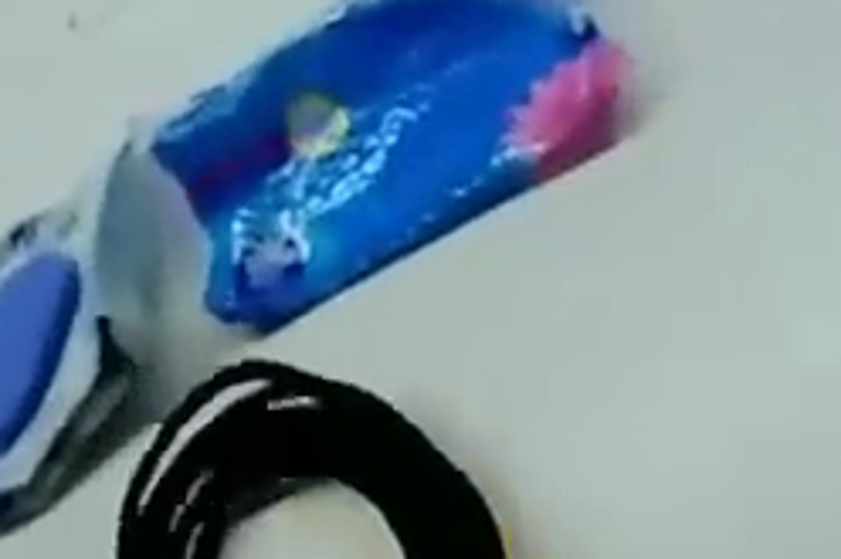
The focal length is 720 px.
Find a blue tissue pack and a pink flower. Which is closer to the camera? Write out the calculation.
Blue tissue pack: at (459, 79), depth ≈ 19.7 cm
Pink flower: at (564, 120), depth ≈ 17.4 cm
Depths: 17.4 < 19.7
Answer: pink flower
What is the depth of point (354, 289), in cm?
18.8
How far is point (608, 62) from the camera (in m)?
0.17
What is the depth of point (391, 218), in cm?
18.8
